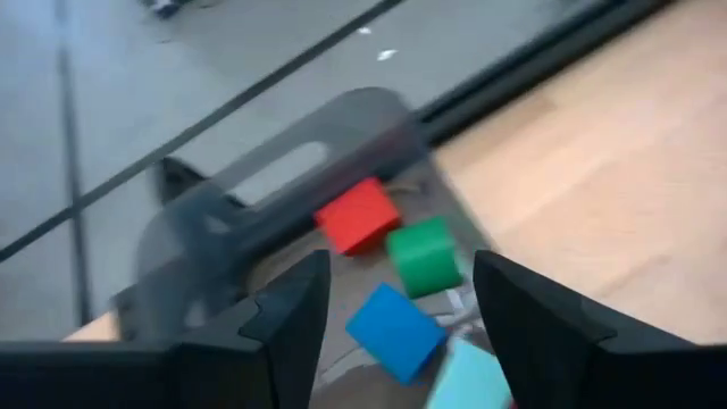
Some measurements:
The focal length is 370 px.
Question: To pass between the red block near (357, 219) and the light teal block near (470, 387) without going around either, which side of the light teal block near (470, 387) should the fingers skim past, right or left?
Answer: Left

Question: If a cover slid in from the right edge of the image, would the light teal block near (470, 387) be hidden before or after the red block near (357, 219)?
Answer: Before

